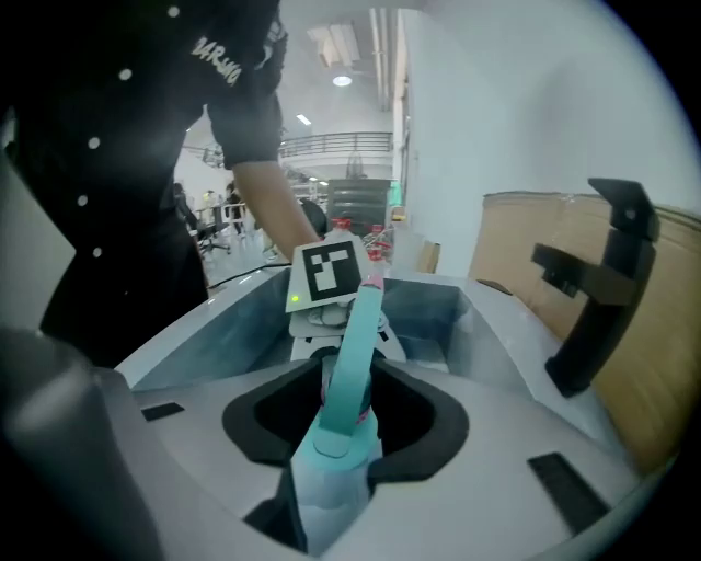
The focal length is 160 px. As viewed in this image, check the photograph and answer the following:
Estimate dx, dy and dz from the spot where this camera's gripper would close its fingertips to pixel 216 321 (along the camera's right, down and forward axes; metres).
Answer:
(-0.164, 0.005, 0.071)

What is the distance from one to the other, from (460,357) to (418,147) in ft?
6.217

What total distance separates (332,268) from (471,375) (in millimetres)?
250

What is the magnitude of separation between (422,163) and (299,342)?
5.651 ft

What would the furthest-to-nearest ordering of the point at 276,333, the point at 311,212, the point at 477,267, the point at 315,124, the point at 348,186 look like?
1. the point at 315,124
2. the point at 311,212
3. the point at 348,186
4. the point at 477,267
5. the point at 276,333

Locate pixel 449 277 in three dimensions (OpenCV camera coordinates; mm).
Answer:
(214, 2, 316)

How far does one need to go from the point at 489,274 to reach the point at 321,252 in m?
0.473

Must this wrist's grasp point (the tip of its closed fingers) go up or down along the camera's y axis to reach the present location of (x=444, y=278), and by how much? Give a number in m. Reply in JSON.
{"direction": "up", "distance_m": 0.049}

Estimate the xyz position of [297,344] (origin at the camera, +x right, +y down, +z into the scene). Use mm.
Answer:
(-55, 73, 167)

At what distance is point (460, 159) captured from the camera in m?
0.559

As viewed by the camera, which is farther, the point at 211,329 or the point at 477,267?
the point at 477,267

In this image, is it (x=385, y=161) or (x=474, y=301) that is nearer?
(x=474, y=301)

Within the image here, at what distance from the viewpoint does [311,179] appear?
16.911 feet

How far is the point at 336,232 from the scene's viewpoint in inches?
46.17

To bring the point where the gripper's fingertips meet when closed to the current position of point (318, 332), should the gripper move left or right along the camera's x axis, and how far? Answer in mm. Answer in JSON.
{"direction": "left", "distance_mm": 25}

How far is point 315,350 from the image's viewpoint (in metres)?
0.162

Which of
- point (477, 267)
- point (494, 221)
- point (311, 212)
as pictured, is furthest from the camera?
point (311, 212)

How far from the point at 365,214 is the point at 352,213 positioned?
0.358 ft

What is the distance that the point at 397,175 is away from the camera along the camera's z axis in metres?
4.509

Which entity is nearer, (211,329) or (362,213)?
(211,329)

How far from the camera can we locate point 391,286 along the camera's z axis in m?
0.313

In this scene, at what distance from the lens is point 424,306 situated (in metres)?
0.313

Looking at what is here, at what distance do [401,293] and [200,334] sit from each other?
32.6cm

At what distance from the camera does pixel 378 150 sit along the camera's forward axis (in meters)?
4.822

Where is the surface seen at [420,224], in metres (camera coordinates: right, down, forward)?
(0.626, -0.462, 1.337)

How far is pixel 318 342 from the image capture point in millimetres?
166

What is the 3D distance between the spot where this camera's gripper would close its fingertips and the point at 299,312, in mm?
88
